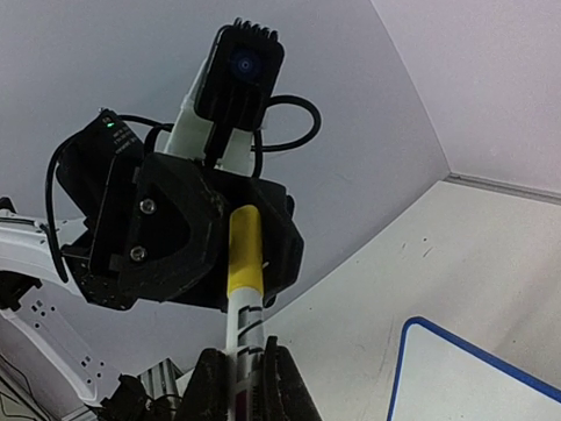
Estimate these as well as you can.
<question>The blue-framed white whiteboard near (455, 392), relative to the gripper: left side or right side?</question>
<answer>Right</answer>
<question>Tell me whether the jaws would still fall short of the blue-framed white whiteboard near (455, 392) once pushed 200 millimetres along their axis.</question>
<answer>No</answer>
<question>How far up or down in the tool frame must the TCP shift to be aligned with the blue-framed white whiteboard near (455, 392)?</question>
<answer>171 millimetres down</answer>
